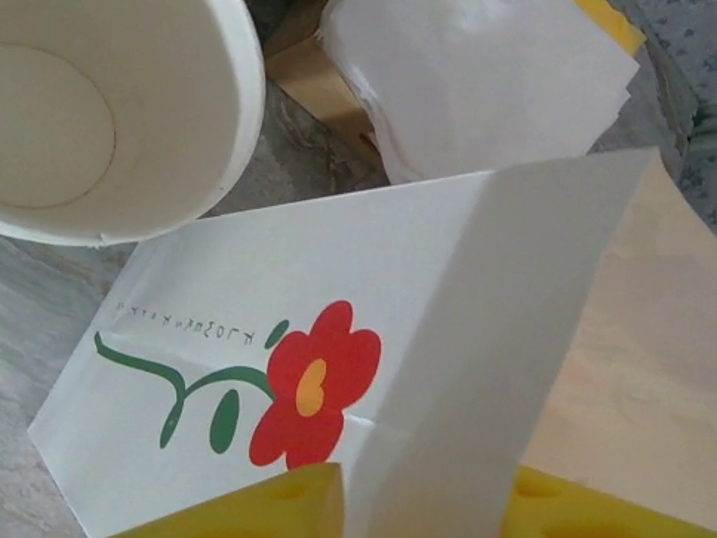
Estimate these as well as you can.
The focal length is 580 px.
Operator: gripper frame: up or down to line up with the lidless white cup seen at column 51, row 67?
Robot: up
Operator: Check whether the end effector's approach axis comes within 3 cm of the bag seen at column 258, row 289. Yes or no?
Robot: No
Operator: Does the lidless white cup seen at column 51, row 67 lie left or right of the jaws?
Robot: left
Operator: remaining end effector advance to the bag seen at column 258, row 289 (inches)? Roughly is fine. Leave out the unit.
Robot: 3
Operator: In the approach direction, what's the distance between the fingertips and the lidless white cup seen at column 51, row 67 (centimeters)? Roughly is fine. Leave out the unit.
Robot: 16
